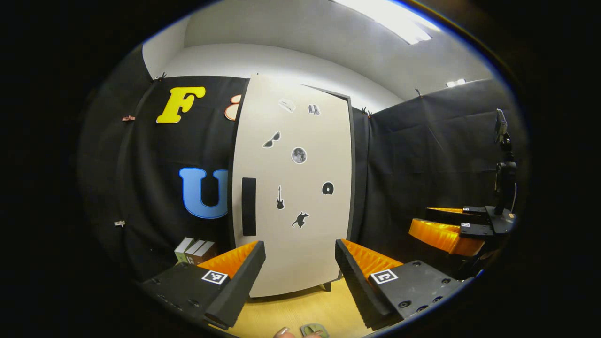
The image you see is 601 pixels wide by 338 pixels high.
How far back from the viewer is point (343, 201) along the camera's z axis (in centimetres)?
46.6

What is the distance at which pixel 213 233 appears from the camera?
0.679m

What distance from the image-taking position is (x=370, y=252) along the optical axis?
0.332 feet

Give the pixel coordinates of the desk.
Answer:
(300, 314)

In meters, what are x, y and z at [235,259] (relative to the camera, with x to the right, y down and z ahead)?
(-0.054, 0.085, 0.098)

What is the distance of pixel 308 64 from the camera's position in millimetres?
1130

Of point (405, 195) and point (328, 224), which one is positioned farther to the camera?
point (405, 195)

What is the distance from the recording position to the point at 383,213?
972mm

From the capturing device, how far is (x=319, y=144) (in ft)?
1.484

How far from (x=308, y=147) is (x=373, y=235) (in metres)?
1.026

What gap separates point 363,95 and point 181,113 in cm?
168.5

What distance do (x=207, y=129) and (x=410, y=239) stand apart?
1.529 meters

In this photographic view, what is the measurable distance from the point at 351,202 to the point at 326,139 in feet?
0.828

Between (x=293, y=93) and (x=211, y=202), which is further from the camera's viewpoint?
(x=211, y=202)

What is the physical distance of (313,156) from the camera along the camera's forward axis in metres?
0.440

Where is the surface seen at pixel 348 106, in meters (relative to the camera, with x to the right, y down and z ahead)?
(0.191, -0.284, 0.513)

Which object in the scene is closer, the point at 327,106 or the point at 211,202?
the point at 327,106

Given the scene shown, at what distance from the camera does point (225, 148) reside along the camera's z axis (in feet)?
2.496
